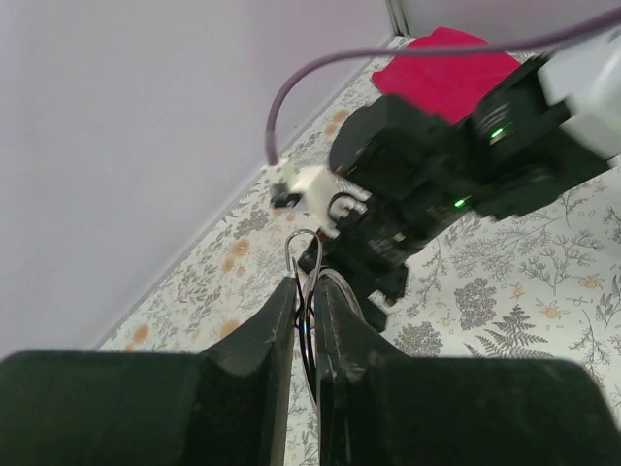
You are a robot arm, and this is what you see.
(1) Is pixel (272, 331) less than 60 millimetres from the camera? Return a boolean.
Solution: False
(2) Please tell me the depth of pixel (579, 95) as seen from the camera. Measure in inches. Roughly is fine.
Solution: 8
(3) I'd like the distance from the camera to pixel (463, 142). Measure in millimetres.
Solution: 272
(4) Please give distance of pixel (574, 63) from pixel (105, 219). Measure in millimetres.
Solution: 721
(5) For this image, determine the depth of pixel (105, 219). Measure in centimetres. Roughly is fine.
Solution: 69
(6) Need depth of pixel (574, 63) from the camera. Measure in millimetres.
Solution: 209
